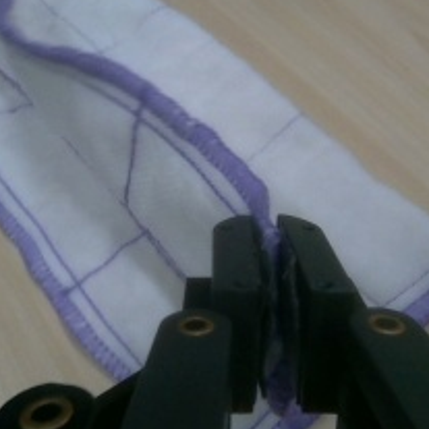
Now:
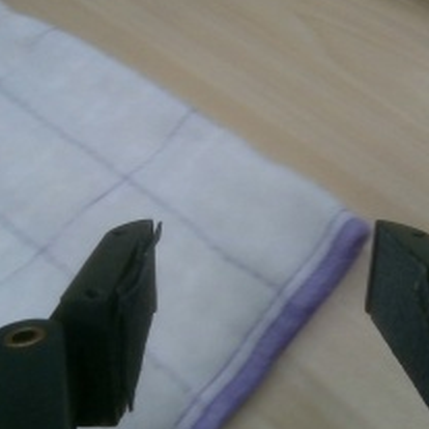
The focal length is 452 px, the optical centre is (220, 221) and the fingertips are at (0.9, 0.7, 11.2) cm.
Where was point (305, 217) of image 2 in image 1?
[413, 243]
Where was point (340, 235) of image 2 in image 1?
out of view
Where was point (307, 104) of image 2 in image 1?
[418, 129]
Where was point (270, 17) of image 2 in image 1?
[385, 31]
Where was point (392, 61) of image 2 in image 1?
out of view
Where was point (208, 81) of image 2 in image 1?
[318, 87]
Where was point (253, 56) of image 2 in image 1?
[366, 70]
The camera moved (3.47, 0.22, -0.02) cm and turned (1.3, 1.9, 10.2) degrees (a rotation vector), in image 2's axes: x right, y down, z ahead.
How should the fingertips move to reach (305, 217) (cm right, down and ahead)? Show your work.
Match in image 1: (413, 243)
Lens distortion: small
Corrected for the turn = (413, 243) rotated by (-1.3, -1.9, -10.2) degrees = (397, 220)
Disparity in x = 397 - 305 = 92 px
Pixels from centre = 397 - 220 = 177 px
Depth = (focal length · move right - pixels from centre · move ahead) / disparity = (452 · 3.47 - 177 · (-0.02)) / 92 = (1568.44 - (-3.54)) / 92 = 1571.98 / 92 = 17.1 cm
Right of the camera = (x - centre x) · depth / focal length = (305 - 220) · 17.1 / 452 = 3.2 cm
Down from the camera = (y - centre y) · depth / focal length = (217 - 221) · 17.1 / 452 = -0.2 cm
From the fingertips = (right, down, depth) - fingertips = (3.2, -0.2, 17.1) - (0.9, 0.7, 11.2) = (2.3, -0.9, 5.9) cm
Would the fingertips close on that exact spot? no
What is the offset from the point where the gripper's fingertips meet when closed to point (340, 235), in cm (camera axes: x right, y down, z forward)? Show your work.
Match in image 1: out of view, so can't triangulate
Estimated depth ≈ 17.2 cm
Right of the camera = (x - centre x) · depth / focal length = (340 - 220) · 17.2 / 452 = 4.6 cm
Down from the camera = (y - centre y) · depth / focal length = (235 - 221) · 17.2 / 452 = 0.5 cm
From the fingertips = (right, down, depth) - fingertips = (4.6, 0.5, 17.2) - (0.9, 0.7, 11.2) = (3.7, -0.2, 6.0) cm
Would the fingertips close on that exact spot? no
